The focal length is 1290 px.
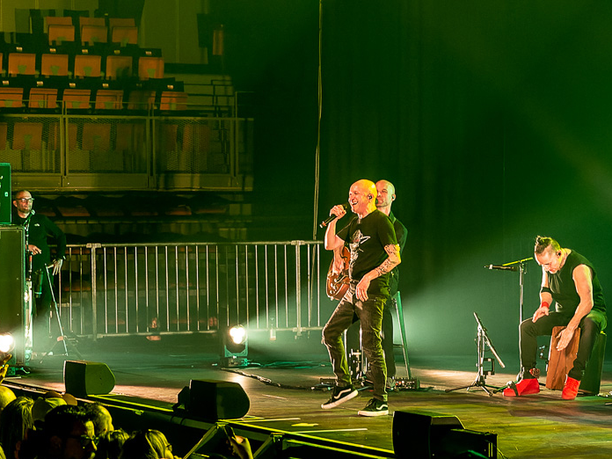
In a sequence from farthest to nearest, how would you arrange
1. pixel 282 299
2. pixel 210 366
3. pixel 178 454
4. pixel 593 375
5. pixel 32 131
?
pixel 32 131, pixel 282 299, pixel 210 366, pixel 593 375, pixel 178 454

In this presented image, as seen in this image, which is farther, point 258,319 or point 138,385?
point 258,319

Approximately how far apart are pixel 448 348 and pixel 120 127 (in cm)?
613

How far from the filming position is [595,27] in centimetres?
1371

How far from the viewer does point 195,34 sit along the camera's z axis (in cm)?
1964

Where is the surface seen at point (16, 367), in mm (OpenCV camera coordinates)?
(-2420, 1154, 10604)

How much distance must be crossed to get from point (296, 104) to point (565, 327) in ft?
28.6

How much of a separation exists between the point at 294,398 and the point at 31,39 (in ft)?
36.5

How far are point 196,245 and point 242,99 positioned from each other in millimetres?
4590

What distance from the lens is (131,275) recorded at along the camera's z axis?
1559cm

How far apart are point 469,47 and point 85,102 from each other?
576 centimetres

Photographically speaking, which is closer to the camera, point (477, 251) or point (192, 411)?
point (192, 411)

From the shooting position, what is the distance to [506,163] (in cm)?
1414

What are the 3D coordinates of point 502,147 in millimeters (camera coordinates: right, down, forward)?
(2127, -882, 14191)

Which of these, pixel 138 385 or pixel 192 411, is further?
pixel 138 385

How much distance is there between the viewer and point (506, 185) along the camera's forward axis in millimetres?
14122

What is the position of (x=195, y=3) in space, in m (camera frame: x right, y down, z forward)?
(-1.68, -3.41, 19.69)

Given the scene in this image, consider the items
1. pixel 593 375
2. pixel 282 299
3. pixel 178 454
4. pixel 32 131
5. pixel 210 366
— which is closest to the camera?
pixel 178 454

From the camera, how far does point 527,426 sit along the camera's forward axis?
7445 mm

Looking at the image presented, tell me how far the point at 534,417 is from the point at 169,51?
12739 mm

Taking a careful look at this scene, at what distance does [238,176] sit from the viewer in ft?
58.2

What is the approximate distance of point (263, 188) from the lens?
17676 millimetres

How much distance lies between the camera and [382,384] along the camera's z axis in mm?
8088
